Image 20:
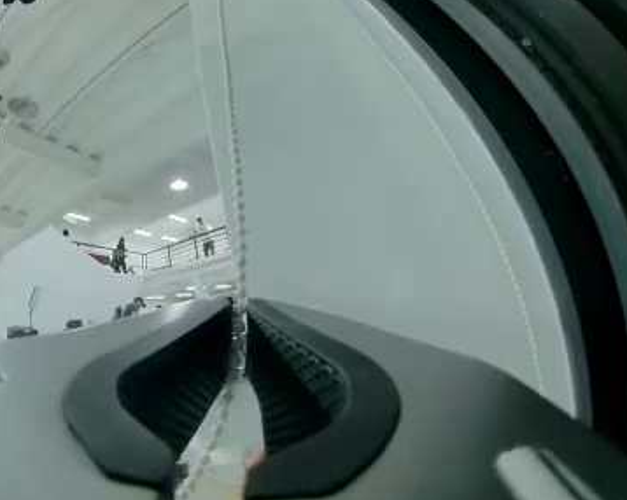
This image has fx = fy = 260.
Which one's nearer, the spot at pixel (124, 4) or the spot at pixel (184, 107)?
spot at pixel (124, 4)
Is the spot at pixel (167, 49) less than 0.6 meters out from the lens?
no
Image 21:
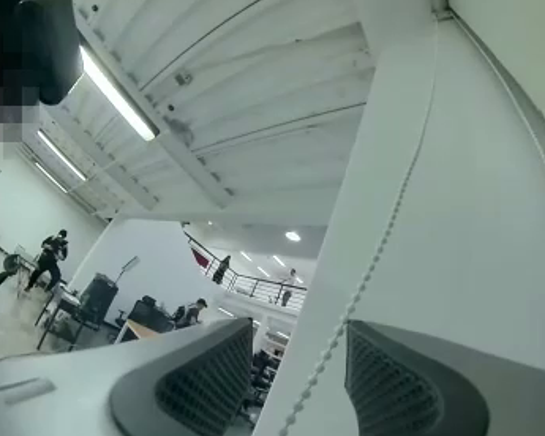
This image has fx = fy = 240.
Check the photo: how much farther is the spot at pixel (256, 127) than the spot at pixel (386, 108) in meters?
1.262
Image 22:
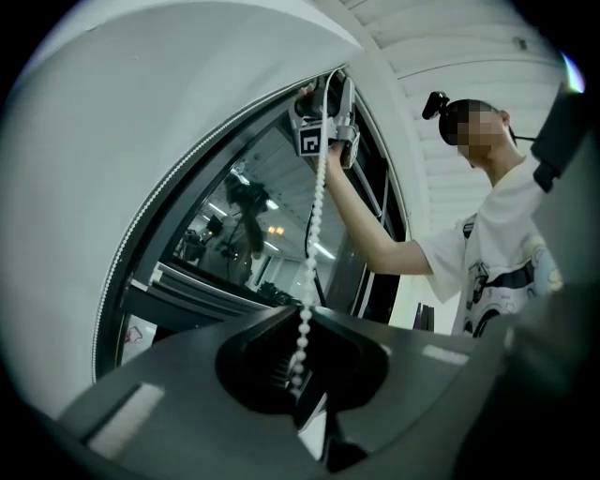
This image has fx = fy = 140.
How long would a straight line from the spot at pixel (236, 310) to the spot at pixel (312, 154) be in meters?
0.341
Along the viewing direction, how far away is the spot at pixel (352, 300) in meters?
0.635
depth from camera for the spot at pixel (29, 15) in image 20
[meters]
0.454
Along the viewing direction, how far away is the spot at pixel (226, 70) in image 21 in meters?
1.279
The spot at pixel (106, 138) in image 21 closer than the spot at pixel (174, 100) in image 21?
no
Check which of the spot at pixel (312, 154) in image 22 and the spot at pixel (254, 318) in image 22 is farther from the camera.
spot at pixel (312, 154) in image 22
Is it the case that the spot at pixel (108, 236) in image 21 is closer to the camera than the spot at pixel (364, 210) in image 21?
no
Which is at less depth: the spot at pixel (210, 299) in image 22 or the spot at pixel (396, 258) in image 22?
spot at pixel (210, 299) in image 22
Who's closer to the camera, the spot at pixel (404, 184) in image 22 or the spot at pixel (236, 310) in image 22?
spot at pixel (236, 310) in image 22
